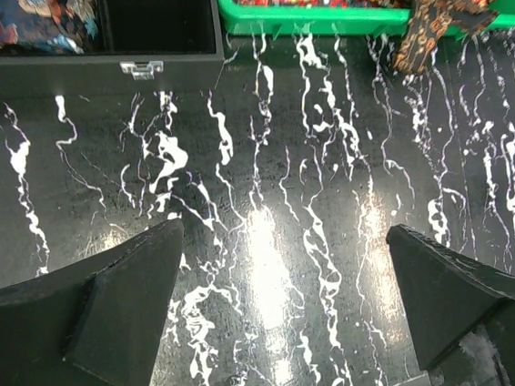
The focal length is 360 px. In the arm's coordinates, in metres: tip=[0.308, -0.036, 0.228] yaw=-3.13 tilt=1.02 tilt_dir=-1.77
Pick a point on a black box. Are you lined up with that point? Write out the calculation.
Black box: at (109, 68)
Spot straight below the gripper: (220, 228)
Offset right in the image ~ -0.099 m
Offset up in the image ~ 0.121 m
Image right, in the arm's axes = (cos(yaw), sin(yaw)) = (cos(-3.13), sin(-3.13)) = (-1.000, -0.012)
Image up, in the arm's axes = (-sin(yaw), cos(yaw)) = (0.012, -1.000)
Move = offset right * image right + offset up * image up = -0.099 * (-1.000, -0.012) + 0.121 * (0.012, -1.000) = (0.100, -0.120) m
New position = tip + move = (0.308, -0.036) + (0.100, -0.120) = (0.408, -0.156) m
Distance to move = sqrt(0.100**2 + (-0.120)**2) = 0.156 m
Lined up (within 0.02 m)? 0.156 >= 0.02, so no
